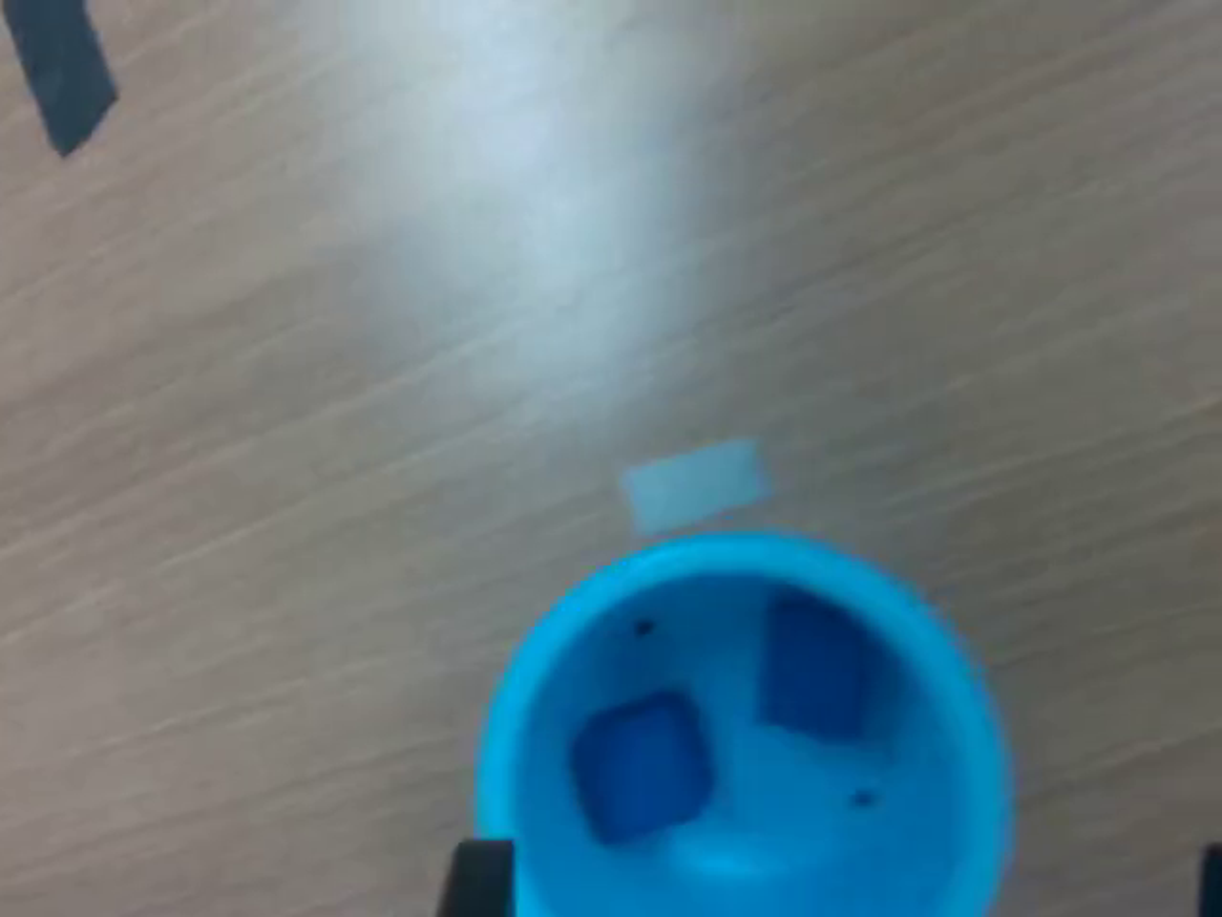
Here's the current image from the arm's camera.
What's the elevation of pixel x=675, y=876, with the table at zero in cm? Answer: 1.7 cm
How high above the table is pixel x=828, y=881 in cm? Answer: 2.0 cm
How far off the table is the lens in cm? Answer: 29.1 cm
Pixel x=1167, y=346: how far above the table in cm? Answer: 0.0 cm
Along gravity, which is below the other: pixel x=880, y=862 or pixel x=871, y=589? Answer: pixel x=880, y=862
